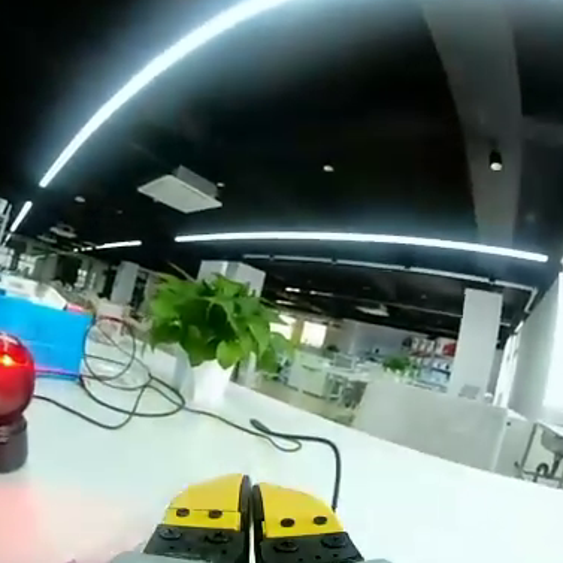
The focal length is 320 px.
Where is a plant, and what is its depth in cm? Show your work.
Location: (215, 318)
Edge pixels: (152, 318), (271, 323)
Size in the image = sqrt((271 - 152)**2 + (323 - 318)**2) = 119 px
Real size ~ 27.2 cm
Depth = focal length * real size / size in the image = 320 * 27.2 / 119 = 73.1 cm
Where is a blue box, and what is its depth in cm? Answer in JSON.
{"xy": [54, 333], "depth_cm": 53.2}
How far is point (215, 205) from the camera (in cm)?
404.2
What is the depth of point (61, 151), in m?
3.141
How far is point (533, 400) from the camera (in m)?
2.869
